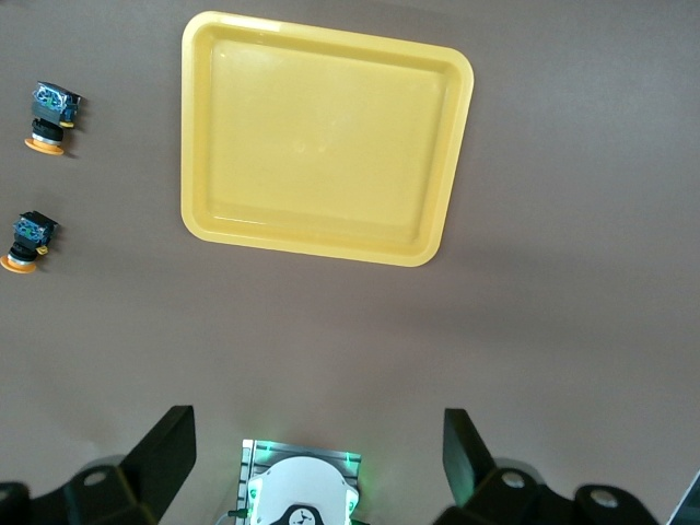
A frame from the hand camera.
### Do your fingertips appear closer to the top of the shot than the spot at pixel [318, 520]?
Yes.

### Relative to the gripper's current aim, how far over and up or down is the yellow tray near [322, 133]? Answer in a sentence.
Lining up the fingers on the yellow tray near [322, 133] means moving them 0.9 inches to the left and 7.0 inches up.

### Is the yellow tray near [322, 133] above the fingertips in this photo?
Yes.

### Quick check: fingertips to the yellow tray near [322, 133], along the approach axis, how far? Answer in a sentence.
The approach-axis offset between the TCP and the yellow tray near [322, 133] is 15.3 inches.

